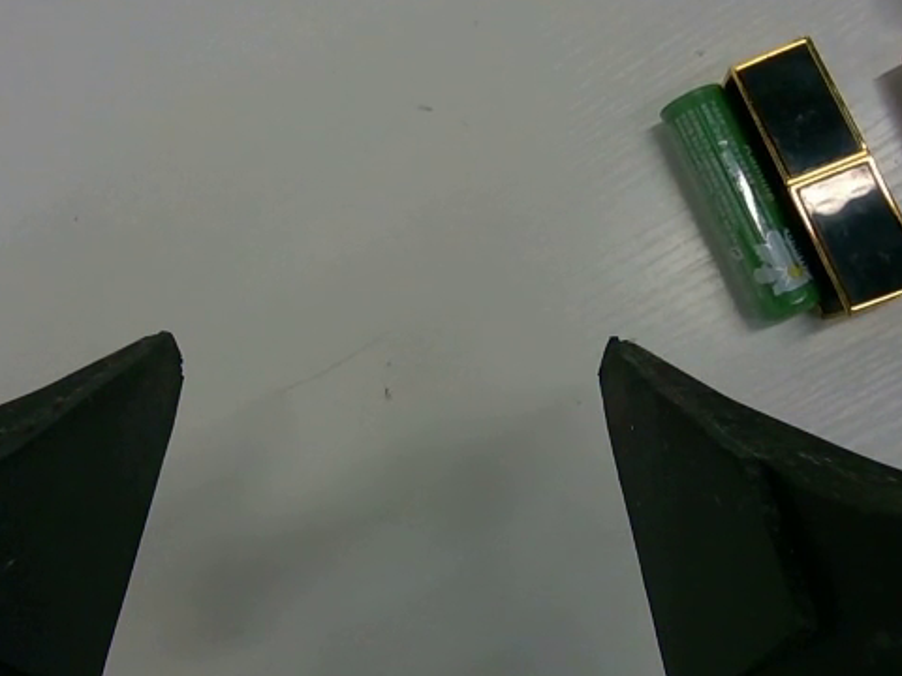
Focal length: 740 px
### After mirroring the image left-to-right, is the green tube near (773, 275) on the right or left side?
left

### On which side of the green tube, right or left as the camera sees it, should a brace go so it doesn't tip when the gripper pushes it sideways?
right

